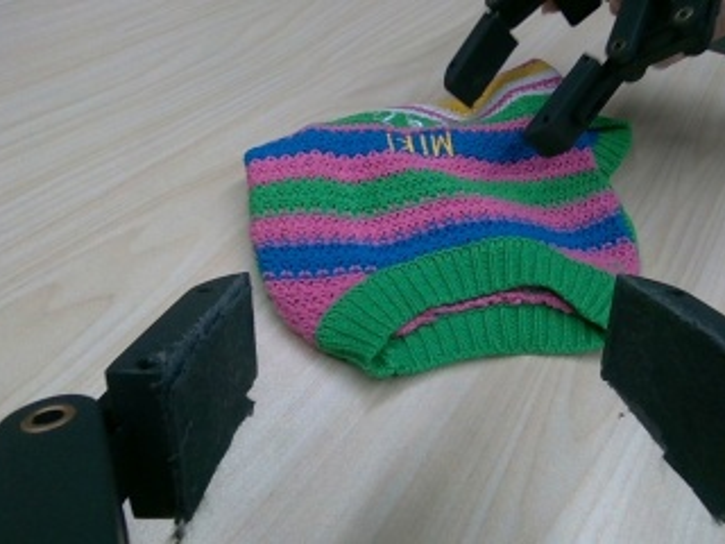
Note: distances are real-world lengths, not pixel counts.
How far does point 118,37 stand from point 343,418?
30.6 centimetres

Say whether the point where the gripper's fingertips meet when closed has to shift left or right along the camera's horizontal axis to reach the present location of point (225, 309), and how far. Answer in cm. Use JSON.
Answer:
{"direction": "left", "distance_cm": 3.9}

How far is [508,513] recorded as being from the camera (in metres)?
0.145

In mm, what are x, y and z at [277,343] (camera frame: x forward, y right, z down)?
(182, -31, 26)

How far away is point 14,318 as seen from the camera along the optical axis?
0.612 ft

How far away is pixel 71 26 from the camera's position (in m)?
0.340

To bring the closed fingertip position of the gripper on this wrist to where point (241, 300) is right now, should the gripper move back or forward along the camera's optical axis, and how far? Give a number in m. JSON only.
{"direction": "back", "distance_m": 0.020}

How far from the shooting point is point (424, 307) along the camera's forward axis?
0.182 meters

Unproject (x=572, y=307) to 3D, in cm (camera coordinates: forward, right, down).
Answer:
(18.2, 8.0, 1.3)

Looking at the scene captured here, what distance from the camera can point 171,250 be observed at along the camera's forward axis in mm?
210

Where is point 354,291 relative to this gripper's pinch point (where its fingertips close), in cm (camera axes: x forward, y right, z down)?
(7.0, -1.8, 0.0)

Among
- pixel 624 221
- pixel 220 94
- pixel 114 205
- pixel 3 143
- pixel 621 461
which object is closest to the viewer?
pixel 621 461

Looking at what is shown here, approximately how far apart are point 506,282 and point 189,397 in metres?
0.138

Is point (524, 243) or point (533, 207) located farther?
point (533, 207)

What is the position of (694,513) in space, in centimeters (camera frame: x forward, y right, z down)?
(14.5, 10.2, 7.4)

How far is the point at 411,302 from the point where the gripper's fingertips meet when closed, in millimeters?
69

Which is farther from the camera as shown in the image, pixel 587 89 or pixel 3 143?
pixel 3 143

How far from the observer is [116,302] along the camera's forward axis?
0.631 ft

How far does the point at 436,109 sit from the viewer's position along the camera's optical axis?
0.265 metres

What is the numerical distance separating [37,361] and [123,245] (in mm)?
57

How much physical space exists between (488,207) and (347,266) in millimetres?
65

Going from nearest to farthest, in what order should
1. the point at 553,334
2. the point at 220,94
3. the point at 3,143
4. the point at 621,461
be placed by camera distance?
the point at 621,461
the point at 553,334
the point at 3,143
the point at 220,94

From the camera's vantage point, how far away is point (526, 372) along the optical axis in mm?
176

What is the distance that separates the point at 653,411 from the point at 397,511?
89mm

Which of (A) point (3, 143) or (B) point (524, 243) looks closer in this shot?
(B) point (524, 243)

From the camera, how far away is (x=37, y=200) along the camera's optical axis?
22.8 centimetres

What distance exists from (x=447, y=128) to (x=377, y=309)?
0.100 m
